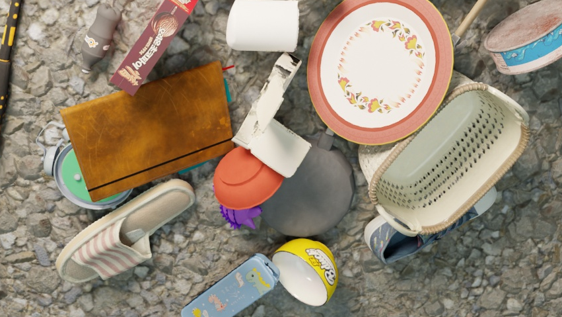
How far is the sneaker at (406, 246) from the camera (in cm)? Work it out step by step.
Edges: (363, 234), (495, 201)
Physical span across the view ≈ 22.6 cm
Span in pixels = √((495 - 363)² + (234 - 201)²) = 136 px
Focal length ≈ 610 px
Depth = focal length × physical span / span in pixels = 610 × 22.6 / 136 = 101.4 cm
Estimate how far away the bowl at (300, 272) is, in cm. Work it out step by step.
Edges: (304, 238), (304, 303)
Physical span across the view ≈ 11.0 cm
Span in pixels = 303 - 238 = 65 px
Depth = focal length × physical span / span in pixels = 610 × 11.0 / 65 = 103.2 cm
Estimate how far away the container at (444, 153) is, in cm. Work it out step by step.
Edges: (378, 213), (519, 104)
Physical span across the view ≈ 26.9 cm
Span in pixels = √((519 - 378)² + (213 - 104)²) = 178 px
Depth = focal length × physical span / span in pixels = 610 × 26.9 / 178 = 92.2 cm
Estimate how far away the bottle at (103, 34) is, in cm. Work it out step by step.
Edges: (113, 7), (83, 72)
Physical span across the view ≈ 10.6 cm
Span in pixels = √((113 - 83)² + (72 - 7)²) = 72 px
Depth = focal length × physical span / span in pixels = 610 × 10.6 / 72 = 89.8 cm
